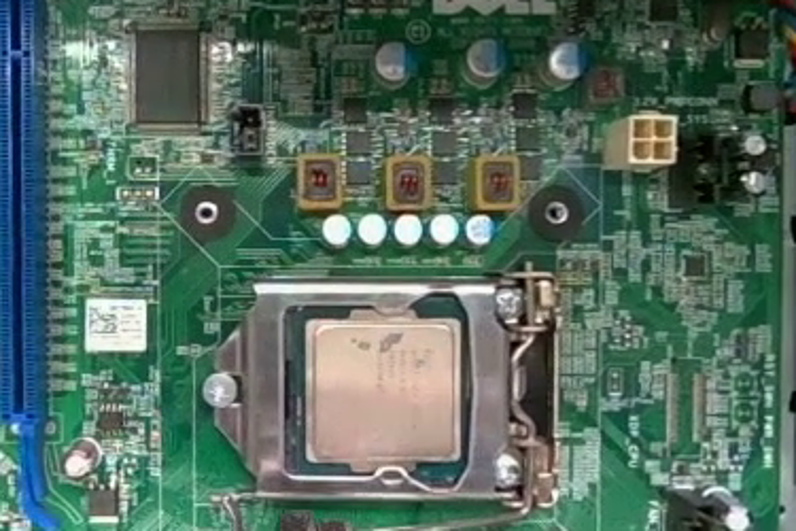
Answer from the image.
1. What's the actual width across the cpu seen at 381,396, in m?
0.032 m
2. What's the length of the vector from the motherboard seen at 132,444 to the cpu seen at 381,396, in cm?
5.4 cm
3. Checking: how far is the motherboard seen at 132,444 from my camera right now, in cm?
18.1 cm
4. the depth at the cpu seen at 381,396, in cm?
17.5 cm
